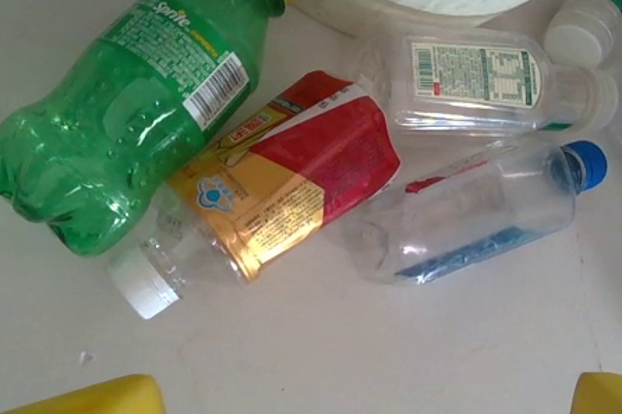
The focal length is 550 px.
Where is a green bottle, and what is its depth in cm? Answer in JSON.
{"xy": [120, 130], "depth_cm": 20.5}
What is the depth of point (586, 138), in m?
0.374
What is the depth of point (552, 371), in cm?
34.5
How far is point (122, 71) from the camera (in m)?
0.204
